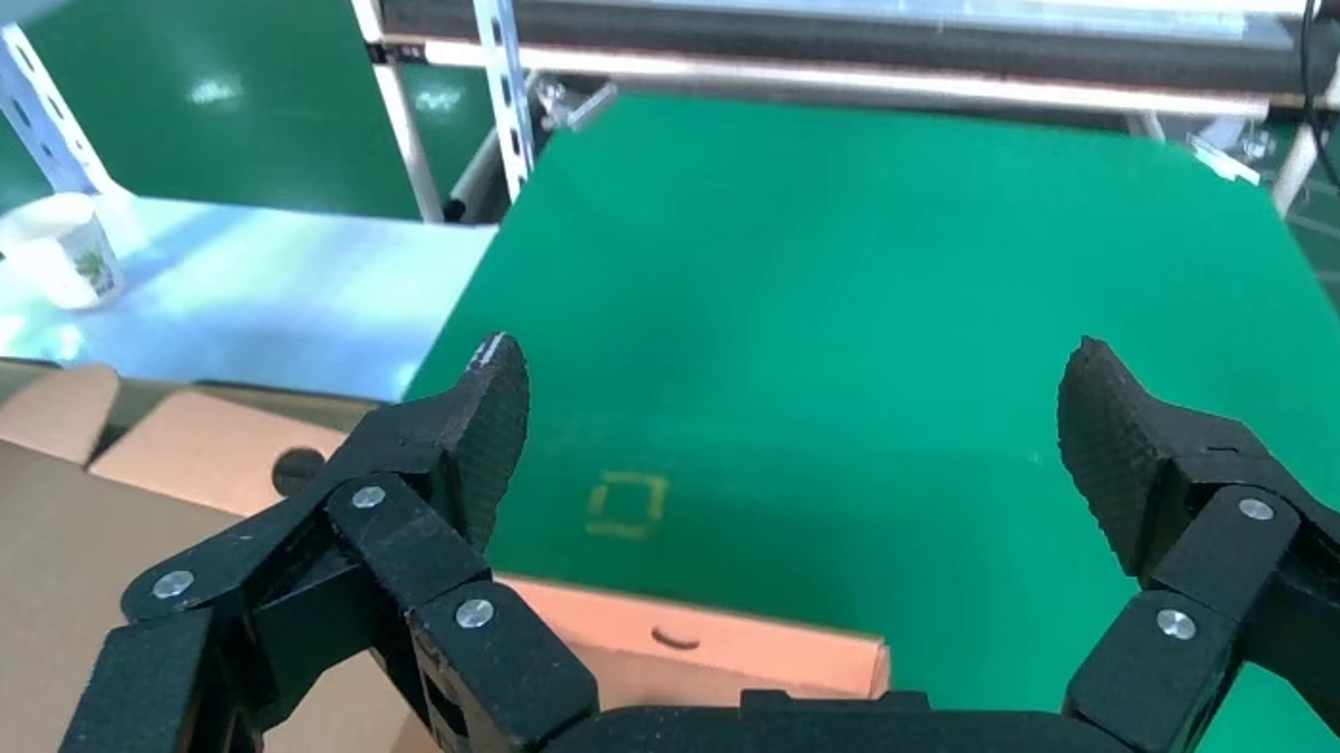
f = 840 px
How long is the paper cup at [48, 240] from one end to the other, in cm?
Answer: 9.8 cm
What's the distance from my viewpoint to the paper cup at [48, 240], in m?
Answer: 0.675 m
